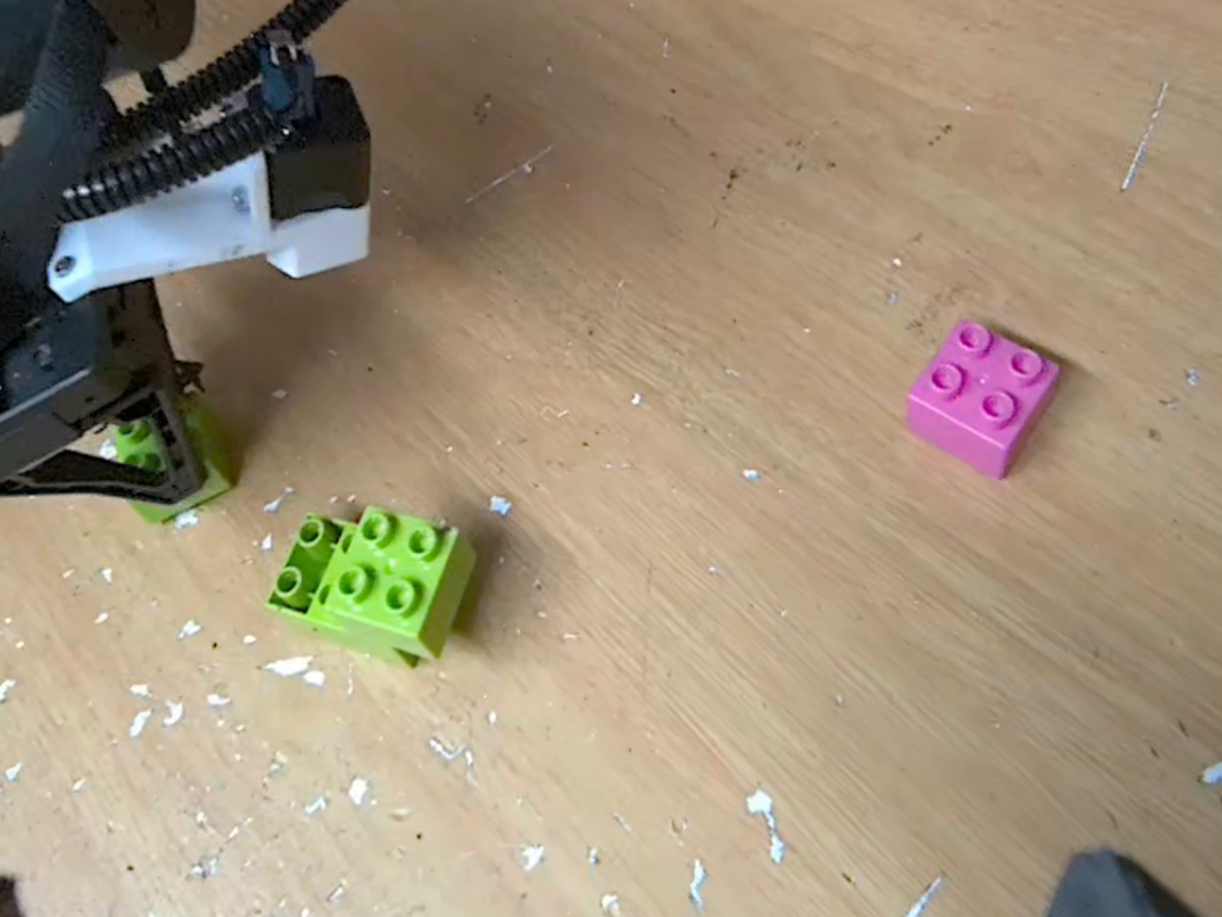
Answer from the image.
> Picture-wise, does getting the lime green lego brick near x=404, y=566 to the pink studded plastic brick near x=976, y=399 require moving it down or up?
Up
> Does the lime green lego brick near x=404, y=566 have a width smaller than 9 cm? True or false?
True
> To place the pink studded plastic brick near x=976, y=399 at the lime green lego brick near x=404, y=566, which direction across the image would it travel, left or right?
Left
